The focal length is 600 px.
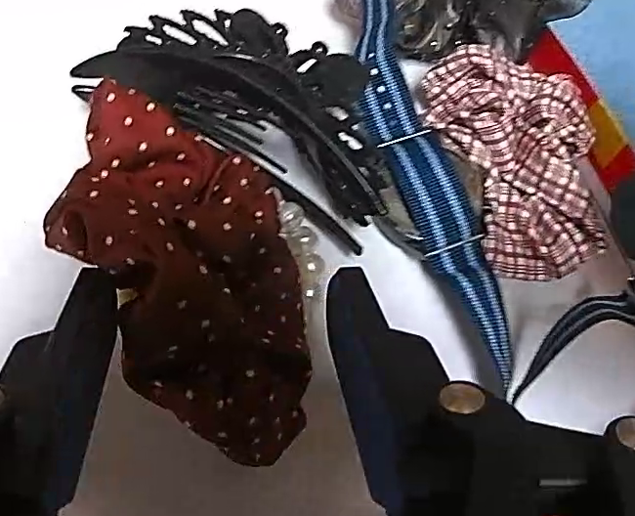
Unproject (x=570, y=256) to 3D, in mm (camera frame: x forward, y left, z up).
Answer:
(198, -88, -3)

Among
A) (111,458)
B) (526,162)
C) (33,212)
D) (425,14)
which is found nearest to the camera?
(111,458)

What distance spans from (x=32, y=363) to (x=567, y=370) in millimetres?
170

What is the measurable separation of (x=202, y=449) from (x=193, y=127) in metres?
0.098

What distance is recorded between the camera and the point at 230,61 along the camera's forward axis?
0.179 metres

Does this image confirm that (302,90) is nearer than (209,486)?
No

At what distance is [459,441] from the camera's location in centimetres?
8.2

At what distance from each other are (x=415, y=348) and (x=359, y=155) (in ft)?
0.308

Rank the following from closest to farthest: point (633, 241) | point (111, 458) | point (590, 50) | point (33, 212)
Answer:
point (633, 241)
point (111, 458)
point (33, 212)
point (590, 50)

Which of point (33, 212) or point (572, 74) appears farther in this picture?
point (572, 74)

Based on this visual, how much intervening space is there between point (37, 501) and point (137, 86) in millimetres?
137

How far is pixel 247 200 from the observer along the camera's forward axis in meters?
0.141

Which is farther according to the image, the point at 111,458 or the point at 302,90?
the point at 302,90

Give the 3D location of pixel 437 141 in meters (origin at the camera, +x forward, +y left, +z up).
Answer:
(0.204, -0.042, 0.039)

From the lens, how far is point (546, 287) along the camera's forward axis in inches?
8.22

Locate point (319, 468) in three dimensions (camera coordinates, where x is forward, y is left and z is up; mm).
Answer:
(163, -2, -60)

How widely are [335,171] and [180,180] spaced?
6.2 cm

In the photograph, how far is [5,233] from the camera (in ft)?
0.563

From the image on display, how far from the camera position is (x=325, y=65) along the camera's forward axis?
0.189 metres

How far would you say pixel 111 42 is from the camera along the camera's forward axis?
0.218m

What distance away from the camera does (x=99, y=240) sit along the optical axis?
0.124 m

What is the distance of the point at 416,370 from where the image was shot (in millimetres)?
96

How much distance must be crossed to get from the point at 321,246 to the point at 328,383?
44mm
